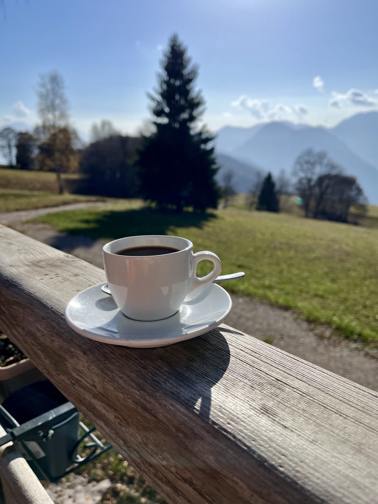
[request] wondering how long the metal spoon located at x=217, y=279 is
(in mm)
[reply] Approximately 116 mm.
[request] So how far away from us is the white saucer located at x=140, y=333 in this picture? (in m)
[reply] Around 0.281 m.
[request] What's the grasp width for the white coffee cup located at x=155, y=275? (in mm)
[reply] That'd be about 61 mm.
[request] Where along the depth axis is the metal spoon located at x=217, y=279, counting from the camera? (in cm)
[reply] That's 33.4 cm.
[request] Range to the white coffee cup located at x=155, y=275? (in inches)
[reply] The depth is 11.5 in.
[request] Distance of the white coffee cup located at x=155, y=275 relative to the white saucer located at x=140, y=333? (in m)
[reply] Best guess: 0.041 m.
